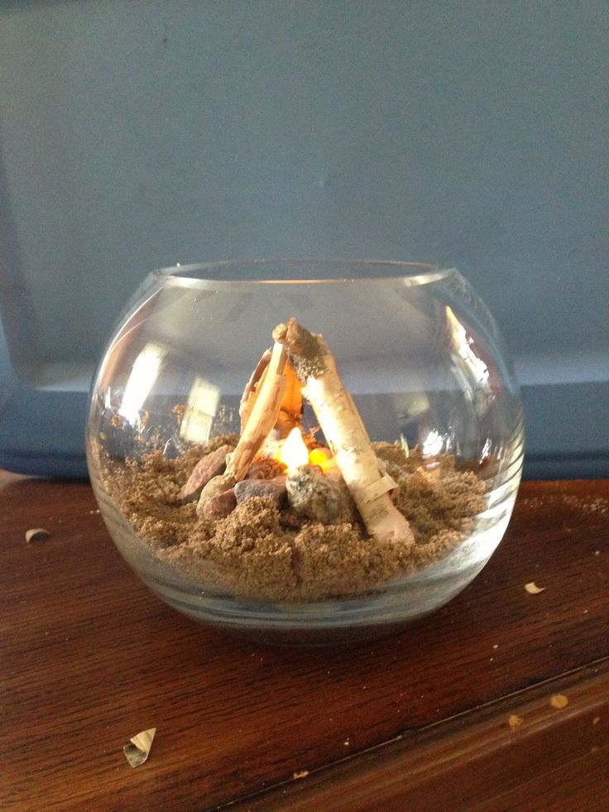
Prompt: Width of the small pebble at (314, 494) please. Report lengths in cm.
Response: 2.1 centimetres.

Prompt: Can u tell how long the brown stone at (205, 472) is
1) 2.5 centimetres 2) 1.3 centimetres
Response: 1

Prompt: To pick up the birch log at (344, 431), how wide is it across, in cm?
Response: 1.3 centimetres.

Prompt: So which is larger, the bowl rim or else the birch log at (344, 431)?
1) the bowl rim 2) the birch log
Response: 1

